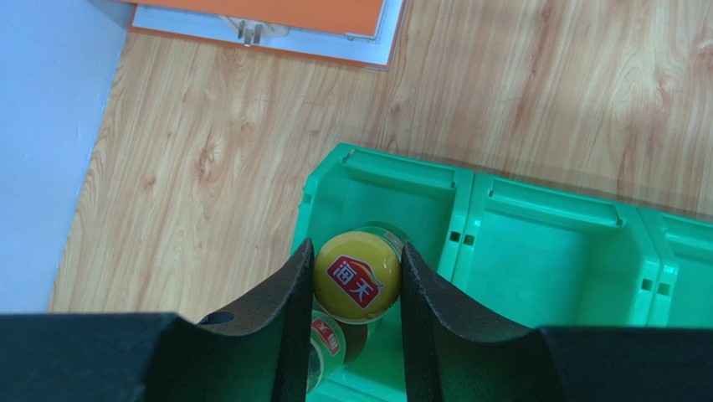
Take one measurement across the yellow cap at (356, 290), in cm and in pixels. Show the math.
Real span ≈ 3.3 cm
Edge pixels: (356, 231), (356, 323)
Apparent span = 323 - 231 = 92 px
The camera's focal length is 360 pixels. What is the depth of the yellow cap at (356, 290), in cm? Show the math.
Depth = focal length * real span / apparent span = 360 * 3.3 / 92 = 12.9 cm
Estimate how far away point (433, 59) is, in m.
0.345
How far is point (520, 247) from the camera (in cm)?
31.5
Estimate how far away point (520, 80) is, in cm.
32.7
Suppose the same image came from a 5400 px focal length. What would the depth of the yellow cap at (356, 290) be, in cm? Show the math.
Depth = focal length * real span / apparent span = 5400 * 3.3 / 92 = 193.7 cm
